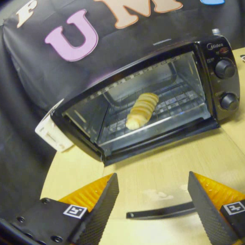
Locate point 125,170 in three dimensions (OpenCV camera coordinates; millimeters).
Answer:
(4, 120, 290)

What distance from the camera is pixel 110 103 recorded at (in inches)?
17.20

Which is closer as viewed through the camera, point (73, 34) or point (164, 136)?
point (164, 136)

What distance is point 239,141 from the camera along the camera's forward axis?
7.40 inches

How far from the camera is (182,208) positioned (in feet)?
0.54

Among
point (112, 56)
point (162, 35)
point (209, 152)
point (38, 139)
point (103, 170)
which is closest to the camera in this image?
point (209, 152)

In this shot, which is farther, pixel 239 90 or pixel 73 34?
pixel 73 34

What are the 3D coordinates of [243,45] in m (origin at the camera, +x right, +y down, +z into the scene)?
(0.647, -0.530, 0.430)

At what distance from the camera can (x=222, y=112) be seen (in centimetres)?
20.6

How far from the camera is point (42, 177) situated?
68.1cm

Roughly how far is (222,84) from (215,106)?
0.167 ft

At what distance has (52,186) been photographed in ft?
1.35

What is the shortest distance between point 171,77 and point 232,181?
35.9 cm

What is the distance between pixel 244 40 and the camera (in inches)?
15.98

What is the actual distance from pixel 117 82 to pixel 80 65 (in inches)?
24.54

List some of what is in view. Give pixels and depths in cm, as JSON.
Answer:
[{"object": "black toaster oven", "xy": [196, 120], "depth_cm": 23.8}, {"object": "white block", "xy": [51, 132], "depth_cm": 48.1}, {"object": "thin dark curved bar", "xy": [161, 211], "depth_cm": 17.8}]

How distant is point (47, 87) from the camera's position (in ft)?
2.63

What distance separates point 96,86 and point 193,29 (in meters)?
0.64
